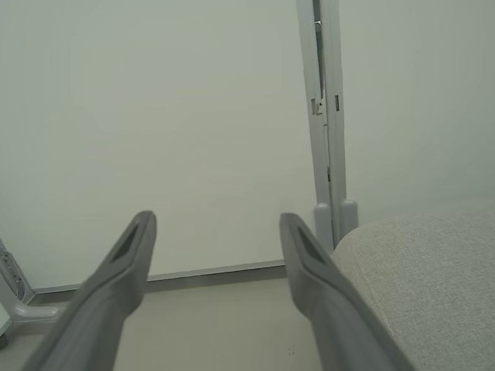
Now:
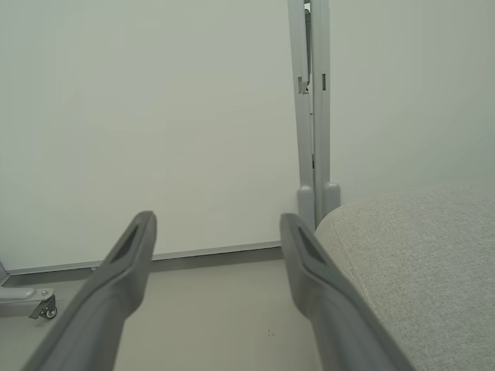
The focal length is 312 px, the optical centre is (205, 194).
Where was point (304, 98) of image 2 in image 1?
[318, 118]
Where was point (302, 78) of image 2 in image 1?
[315, 100]
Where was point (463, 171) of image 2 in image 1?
[482, 185]
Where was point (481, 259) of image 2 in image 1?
out of view
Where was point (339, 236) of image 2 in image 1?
[356, 260]
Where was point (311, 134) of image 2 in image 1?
[325, 152]
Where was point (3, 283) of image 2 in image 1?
[29, 301]
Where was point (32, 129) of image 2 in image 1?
[56, 155]
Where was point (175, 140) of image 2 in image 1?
[192, 162]
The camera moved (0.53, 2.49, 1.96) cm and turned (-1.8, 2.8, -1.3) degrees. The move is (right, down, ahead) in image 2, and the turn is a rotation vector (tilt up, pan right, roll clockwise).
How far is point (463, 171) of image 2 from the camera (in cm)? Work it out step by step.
In image 1: (482, 185)
Lens distortion: too large to triangulate
Depth by eye ≈ 73.7 cm
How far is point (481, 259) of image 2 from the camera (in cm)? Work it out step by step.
In image 1: out of view, so can't triangulate
Depth by eye ≈ 30.1 cm
